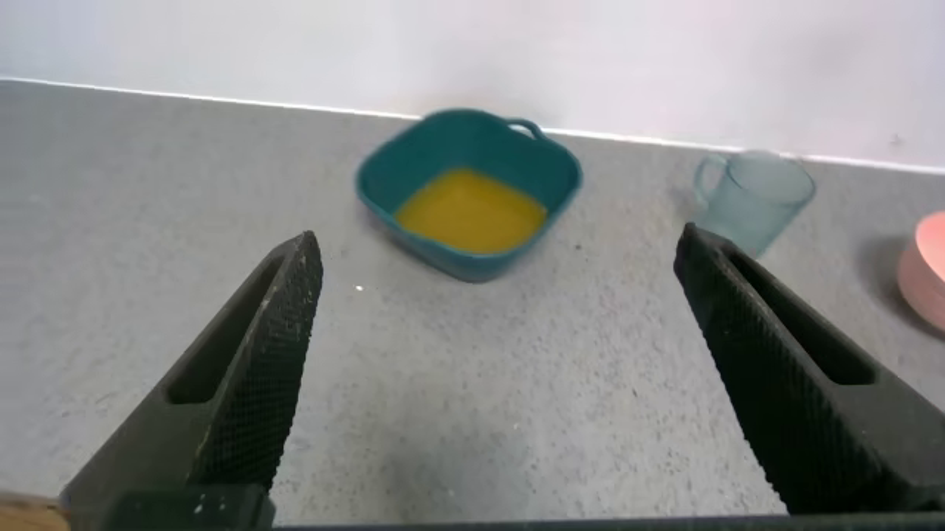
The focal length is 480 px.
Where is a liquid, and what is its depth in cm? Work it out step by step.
Position in the image: (467, 211)
Edge pixels: (418, 191), (533, 235)
Span in the image = sqrt((533 - 418)^2 + (235 - 191)^2) = 123 px
Real span: about 15.4 cm
Depth = focal length * real span / span in the image = 480 * 15.4 / 123 = 60.1 cm
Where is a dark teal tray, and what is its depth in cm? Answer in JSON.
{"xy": [461, 139], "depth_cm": 60.3}
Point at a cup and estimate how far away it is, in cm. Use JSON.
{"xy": [765, 189], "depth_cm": 49.9}
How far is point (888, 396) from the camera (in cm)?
7.2
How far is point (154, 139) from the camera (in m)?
0.677
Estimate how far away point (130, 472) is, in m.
0.062
